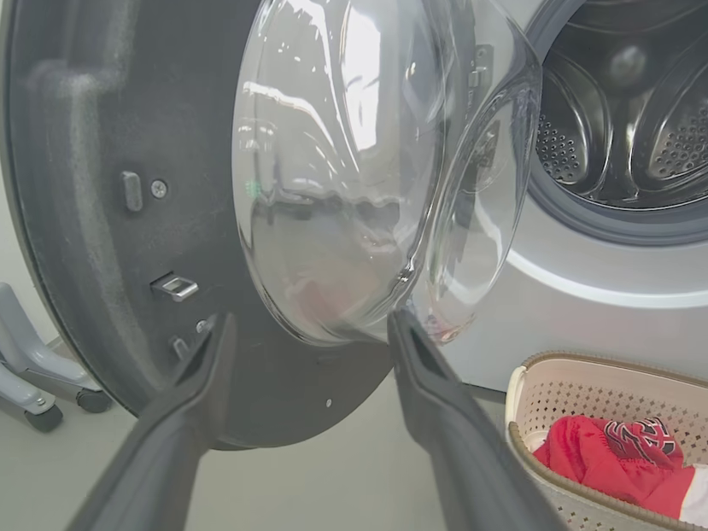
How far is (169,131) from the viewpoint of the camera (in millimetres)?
180

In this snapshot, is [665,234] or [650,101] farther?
[650,101]

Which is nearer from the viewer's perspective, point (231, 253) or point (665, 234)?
point (231, 253)

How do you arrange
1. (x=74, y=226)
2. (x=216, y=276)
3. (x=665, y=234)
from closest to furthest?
(x=74, y=226) < (x=216, y=276) < (x=665, y=234)

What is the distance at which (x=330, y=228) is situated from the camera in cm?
24.3

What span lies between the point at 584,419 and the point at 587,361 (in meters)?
0.081

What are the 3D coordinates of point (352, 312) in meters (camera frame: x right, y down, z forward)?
(-0.001, 0.031, 0.277)

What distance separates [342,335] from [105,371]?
0.495 feet

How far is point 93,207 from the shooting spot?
0.161 m

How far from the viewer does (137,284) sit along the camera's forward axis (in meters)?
0.181

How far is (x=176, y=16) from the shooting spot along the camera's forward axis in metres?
0.172

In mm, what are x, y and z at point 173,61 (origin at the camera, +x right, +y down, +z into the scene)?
(-78, -89, 175)

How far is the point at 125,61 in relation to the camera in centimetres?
15.9

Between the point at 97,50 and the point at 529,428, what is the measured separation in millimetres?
665

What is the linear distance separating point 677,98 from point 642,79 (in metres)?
0.063

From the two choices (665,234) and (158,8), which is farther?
(665,234)

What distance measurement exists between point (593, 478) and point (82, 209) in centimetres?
54.2

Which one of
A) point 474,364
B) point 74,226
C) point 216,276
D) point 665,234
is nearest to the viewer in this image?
point 74,226

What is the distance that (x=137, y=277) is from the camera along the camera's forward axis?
0.181 meters

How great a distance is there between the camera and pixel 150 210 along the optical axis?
18.0cm

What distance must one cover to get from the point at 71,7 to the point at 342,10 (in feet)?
0.428

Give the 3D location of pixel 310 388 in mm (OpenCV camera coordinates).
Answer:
(-32, 93, 311)

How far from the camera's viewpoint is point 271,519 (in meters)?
0.521
